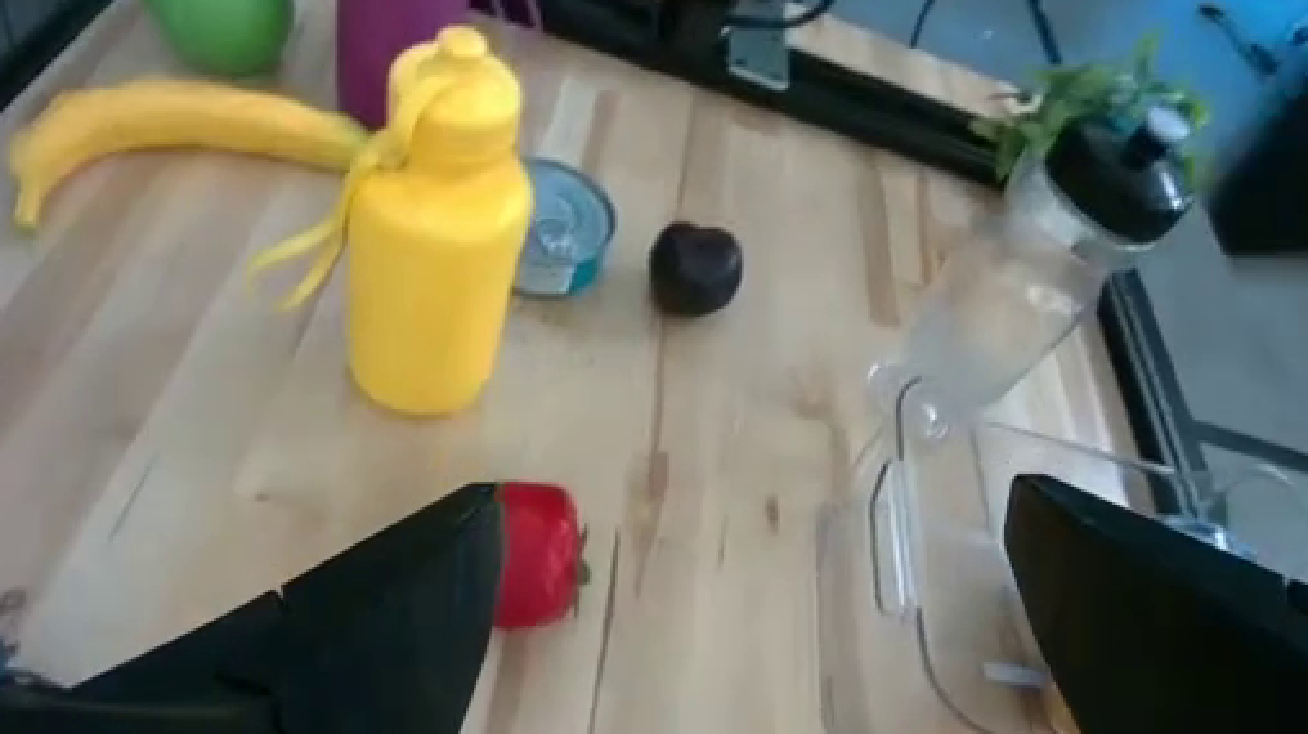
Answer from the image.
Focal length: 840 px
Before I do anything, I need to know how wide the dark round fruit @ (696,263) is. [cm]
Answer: Approximately 5.4 cm.
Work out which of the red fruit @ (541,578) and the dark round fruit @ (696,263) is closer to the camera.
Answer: The red fruit.
